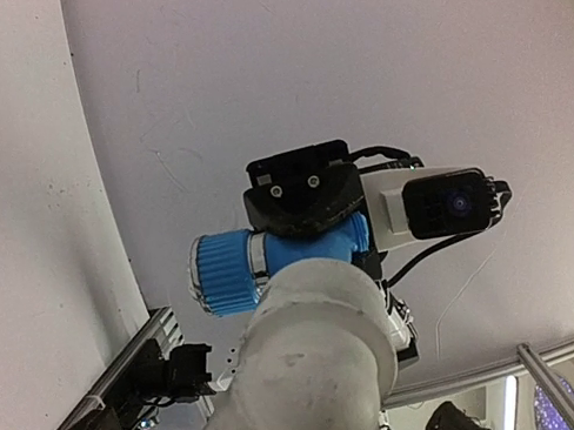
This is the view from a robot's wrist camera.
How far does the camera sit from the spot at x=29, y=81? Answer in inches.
It's about 20.4 in away.
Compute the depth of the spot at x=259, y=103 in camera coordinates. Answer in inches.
26.8 in.
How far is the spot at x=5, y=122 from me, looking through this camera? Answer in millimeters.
It's 455 mm away.
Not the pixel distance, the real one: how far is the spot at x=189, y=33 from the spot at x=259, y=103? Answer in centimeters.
18.6 cm or so.
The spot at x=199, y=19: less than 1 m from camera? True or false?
True.
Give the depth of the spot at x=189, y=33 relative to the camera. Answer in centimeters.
66.0 cm or so.
